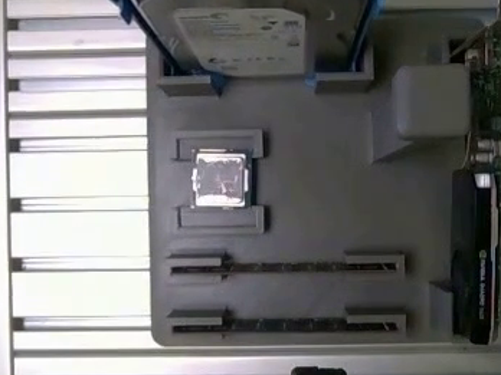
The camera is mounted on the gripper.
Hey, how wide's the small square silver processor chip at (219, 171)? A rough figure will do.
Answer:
35 mm
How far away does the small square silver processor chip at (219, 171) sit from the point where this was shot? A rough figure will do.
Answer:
349 mm
